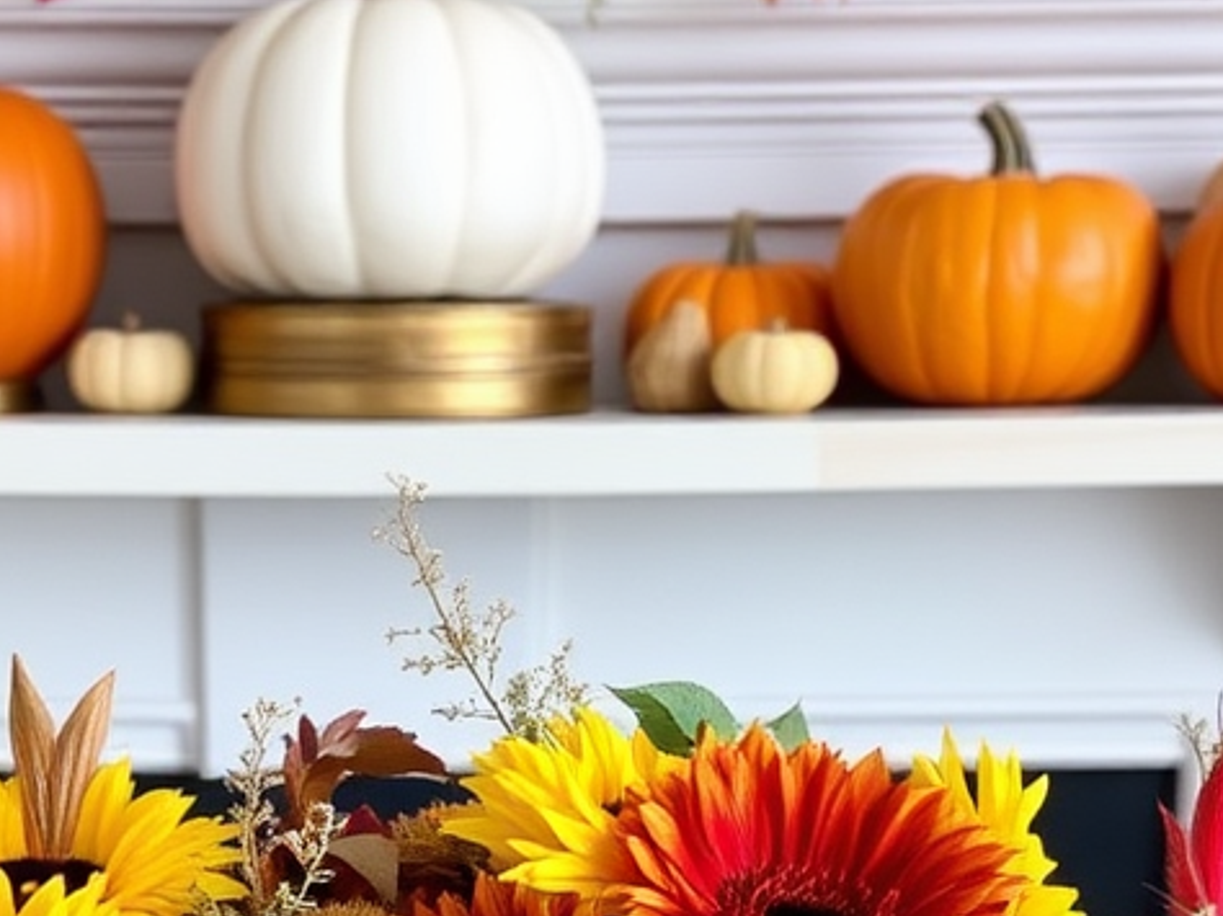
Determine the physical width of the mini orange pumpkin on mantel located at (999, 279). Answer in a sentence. Side to side, the width of the mini orange pumpkin on mantel located at (999, 279) is about 0.14 m.
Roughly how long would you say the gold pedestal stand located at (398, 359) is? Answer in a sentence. From one end to the other, the gold pedestal stand located at (398, 359) is roughly 0.17 m.
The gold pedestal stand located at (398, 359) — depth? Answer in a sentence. From where the picture was taken, the gold pedestal stand located at (398, 359) is about 2.13 m away.
